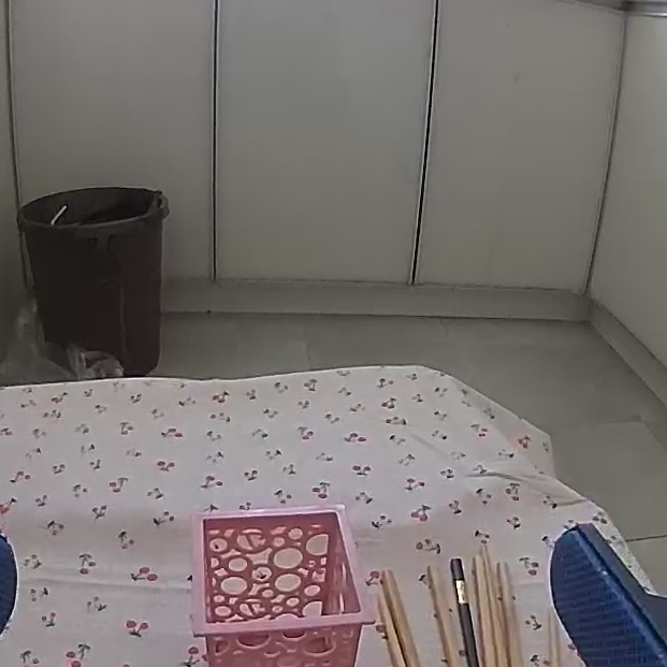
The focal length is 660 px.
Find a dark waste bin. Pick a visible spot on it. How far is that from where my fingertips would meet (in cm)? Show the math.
Where the fingertips would meet: pixel (286, 524), depth ≈ 13.1 cm
Dark waste bin: pixel (92, 243), depth ≈ 97.8 cm
Ahead = object depth - fingertip depth = 97.8 - 13.1 = 84.7 cm
Right of the fingertips ≈ -29.7 cm
Down from the fingertips ≈ -20.1 cm
Distance = √(ahead² + right² + down²) = √(84.7² + (-29.7)² + (-20.1)²) = 92.0 cm
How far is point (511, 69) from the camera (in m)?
1.130
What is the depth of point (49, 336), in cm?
107.0
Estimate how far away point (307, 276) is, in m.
1.328
